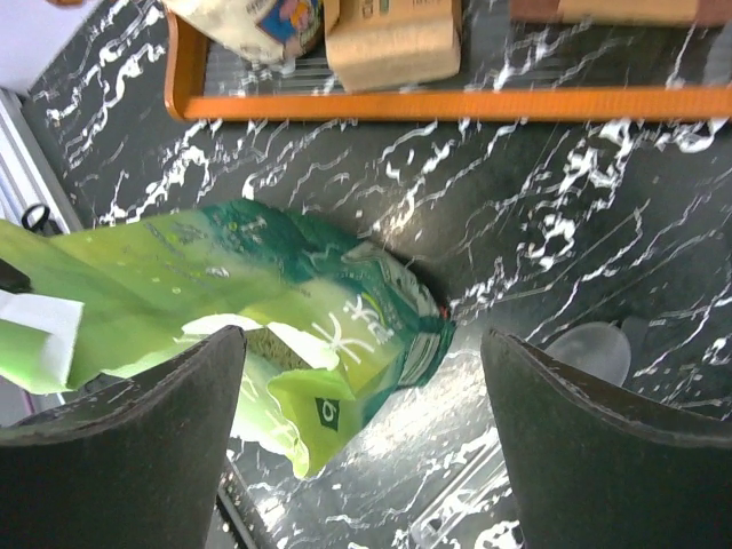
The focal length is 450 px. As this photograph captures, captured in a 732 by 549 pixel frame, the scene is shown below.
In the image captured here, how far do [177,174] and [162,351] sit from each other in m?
0.368

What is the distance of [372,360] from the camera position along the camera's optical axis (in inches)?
8.93

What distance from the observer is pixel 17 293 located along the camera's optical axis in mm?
158

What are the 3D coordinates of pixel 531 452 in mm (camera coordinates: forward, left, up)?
(107, -38, -41)

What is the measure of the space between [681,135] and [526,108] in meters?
0.114

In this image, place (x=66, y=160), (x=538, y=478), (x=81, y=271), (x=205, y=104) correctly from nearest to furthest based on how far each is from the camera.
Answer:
1. (x=538, y=478)
2. (x=81, y=271)
3. (x=205, y=104)
4. (x=66, y=160)

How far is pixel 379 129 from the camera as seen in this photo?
40.7cm

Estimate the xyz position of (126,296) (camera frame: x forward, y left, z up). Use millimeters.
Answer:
(192, 105, -8)

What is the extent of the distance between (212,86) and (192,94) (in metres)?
0.022

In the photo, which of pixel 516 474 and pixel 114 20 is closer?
pixel 516 474

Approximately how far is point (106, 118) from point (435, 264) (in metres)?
0.423

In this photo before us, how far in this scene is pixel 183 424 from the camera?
0.098m

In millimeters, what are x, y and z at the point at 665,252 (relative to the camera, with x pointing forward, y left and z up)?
(332, -220, 20)

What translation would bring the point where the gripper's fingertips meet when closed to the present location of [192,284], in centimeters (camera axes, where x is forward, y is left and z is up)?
(7.9, 8.9, 1.7)

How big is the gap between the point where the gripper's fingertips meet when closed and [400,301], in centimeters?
15.5

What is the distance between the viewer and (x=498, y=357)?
0.132 meters

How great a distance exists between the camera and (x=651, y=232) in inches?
13.19

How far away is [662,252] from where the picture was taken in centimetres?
33.2

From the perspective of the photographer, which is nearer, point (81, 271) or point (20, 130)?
point (81, 271)

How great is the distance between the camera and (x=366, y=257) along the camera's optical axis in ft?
1.096

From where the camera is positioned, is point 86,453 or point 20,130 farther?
point 20,130

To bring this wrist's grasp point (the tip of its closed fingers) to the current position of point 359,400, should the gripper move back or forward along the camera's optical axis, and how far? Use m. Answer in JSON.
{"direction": "forward", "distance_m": 0.060}

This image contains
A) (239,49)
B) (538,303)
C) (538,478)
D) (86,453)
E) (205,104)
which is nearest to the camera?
(86,453)

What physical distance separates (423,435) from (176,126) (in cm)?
40.7

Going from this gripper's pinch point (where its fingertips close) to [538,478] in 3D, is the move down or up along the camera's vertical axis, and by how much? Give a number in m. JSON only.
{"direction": "down", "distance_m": 0.026}

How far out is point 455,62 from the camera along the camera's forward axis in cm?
34.6

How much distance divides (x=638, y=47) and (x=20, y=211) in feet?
2.263
